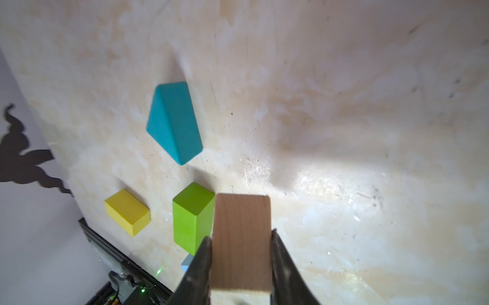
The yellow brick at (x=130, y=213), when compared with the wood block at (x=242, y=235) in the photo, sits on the left.
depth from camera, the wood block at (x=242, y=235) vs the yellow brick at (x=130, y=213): closer
